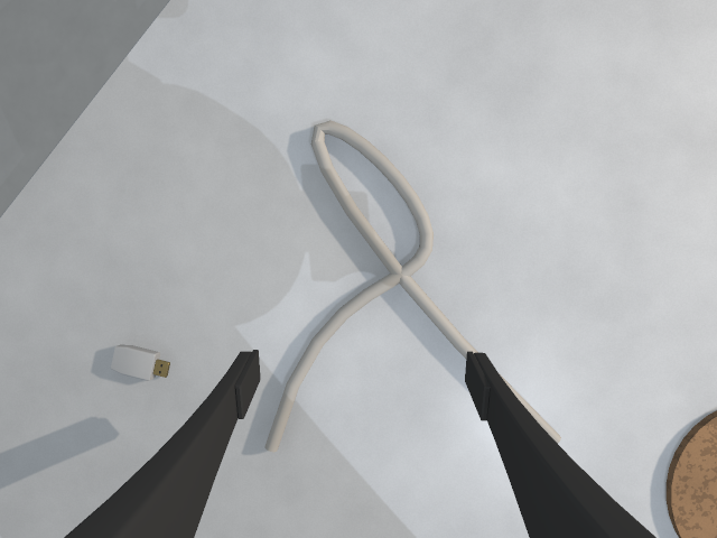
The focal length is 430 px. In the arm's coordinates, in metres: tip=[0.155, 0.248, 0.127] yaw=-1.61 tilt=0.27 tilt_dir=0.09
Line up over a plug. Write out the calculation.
Plug: pixel (139, 362)
Spot straight below the gripper: (367, 330)
Gap right in the image ≈ -0.116 m
Gap up in the image ≈ -0.018 m
Image right, in the arm's axes = (cos(yaw), sin(yaw)) = (cos(-1.61), sin(-1.61)) = (-0.039, -0.999)
Image up, in the arm's axes = (-sin(yaw), cos(yaw)) = (0.999, -0.039)
Move = gap right × image right + gap up × image up = -0.116 × (-0.039, -0.999) + (-0.018) × (0.999, -0.039) = (-0.013, 0.117) m
New position = tip + move = (0.155, 0.248) + (-0.013, 0.117) = (0.142, 0.365) m
Distance to move = √((-0.013)² + 0.117²) = 0.118 m
Lined up to begin with (within 0.02 m)? 0.118 ≥ 0.02, so no
